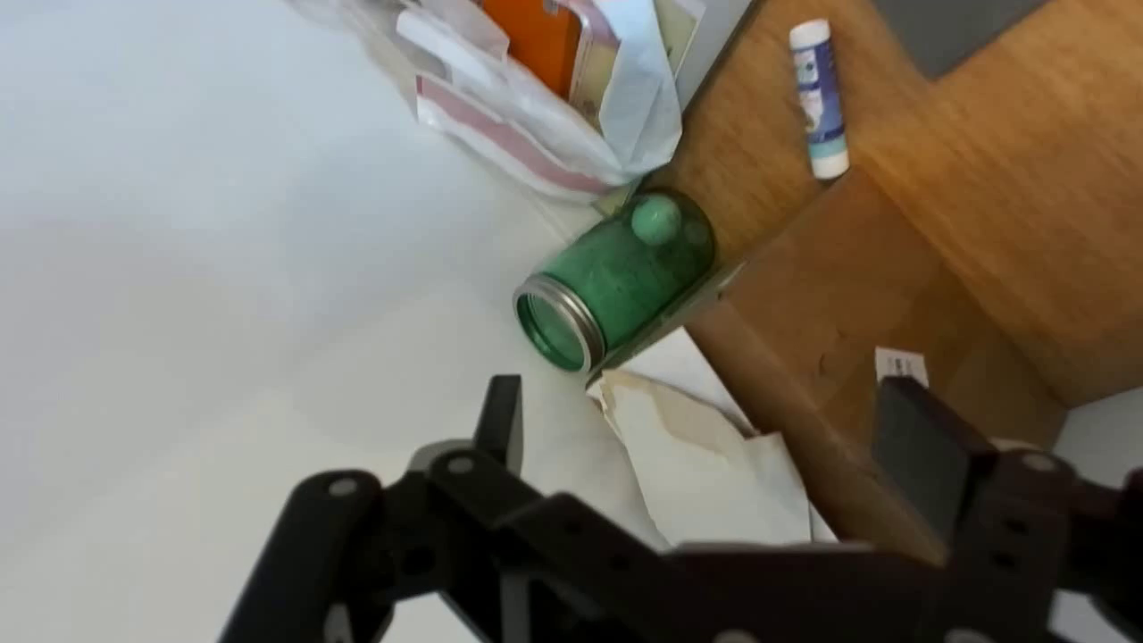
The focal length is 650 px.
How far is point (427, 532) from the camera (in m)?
0.113
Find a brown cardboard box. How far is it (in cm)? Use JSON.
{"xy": [846, 288], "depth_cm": 38.1}
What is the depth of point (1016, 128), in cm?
35.8
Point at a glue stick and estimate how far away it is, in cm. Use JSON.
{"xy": [811, 47], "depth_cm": 39.1}
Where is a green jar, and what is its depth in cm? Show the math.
Pixel: (609, 284)
Opposite edges: (534, 343), (701, 213)
Apparent span = sqrt((701 - 534)^2 + (343 - 213)^2) = 212 px
Real span: about 18.1 cm
Depth = focal length * real span / apparent span = 650 * 18.1 / 212 = 55.5 cm
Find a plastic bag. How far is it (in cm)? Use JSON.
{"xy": [482, 101], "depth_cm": 57.8}
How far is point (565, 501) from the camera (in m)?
0.097
